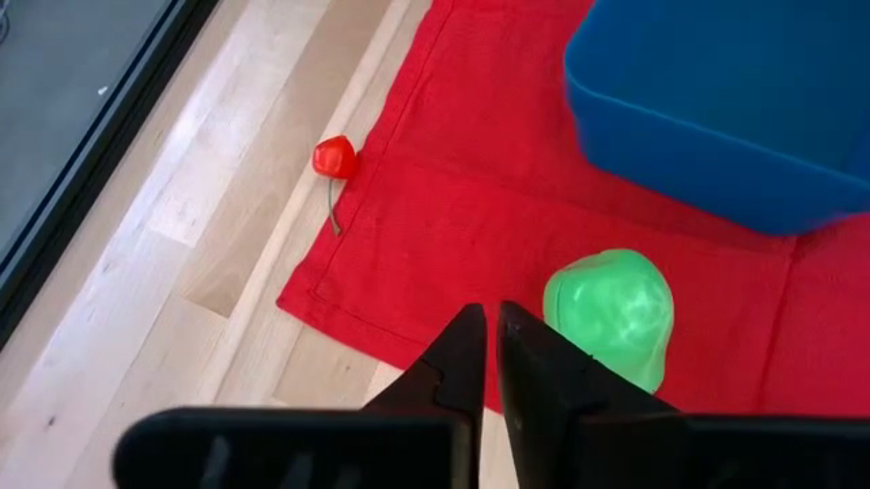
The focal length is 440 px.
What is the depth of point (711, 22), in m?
0.237
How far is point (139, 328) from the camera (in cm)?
24.9
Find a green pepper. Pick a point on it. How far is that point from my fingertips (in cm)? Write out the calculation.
Where the fingertips would meet: at (480, 326), depth ≈ 11.0 cm
Green pepper: at (612, 313), depth ≈ 16.0 cm
Forward = object depth − fingertip depth = 16.0 − 11.0 = 5.0 cm
Right of the fingertips ≈ 5.3 cm
Down from the fingertips ≈ 0.4 cm
Straight-line distance = √(forward² + right² + down²) = √(5.0² + 5.3² + 0.4²) = 7.3 cm
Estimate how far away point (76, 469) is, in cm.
22.8
